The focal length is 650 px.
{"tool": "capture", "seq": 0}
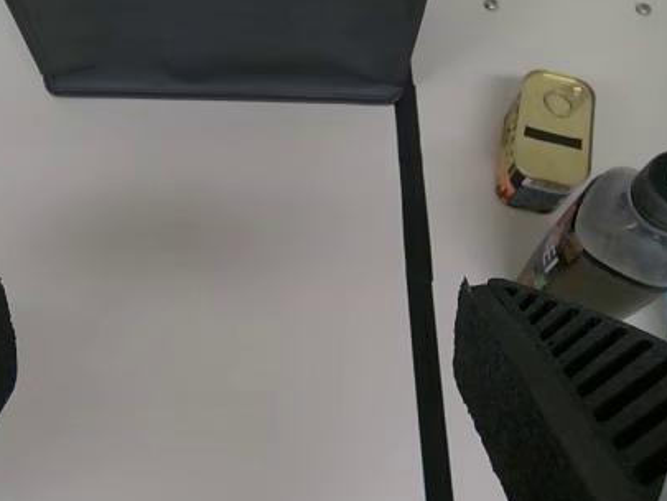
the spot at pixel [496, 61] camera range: 57 centimetres
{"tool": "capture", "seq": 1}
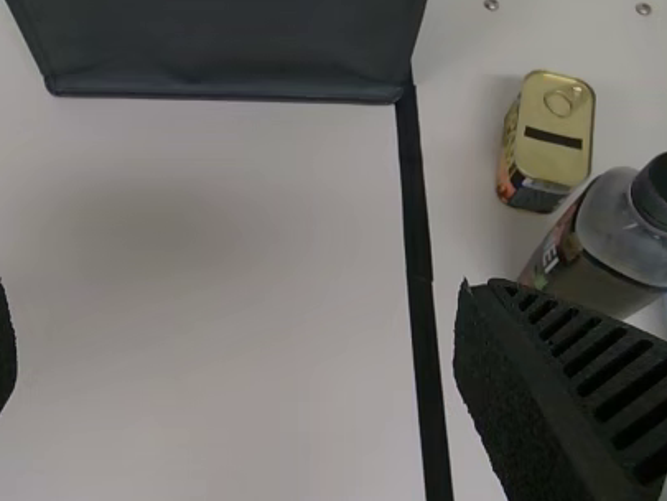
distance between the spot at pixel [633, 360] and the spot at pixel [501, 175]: 43 centimetres
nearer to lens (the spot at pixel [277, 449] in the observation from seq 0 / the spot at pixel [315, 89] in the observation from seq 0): The spot at pixel [277, 449] in the observation from seq 0
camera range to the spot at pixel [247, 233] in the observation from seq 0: 48 centimetres
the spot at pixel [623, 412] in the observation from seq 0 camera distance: 8 centimetres
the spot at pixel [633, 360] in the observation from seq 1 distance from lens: 9 centimetres
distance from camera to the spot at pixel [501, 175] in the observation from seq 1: 50 centimetres
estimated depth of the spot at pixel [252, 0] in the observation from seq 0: 45 centimetres
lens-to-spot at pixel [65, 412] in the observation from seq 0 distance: 41 centimetres
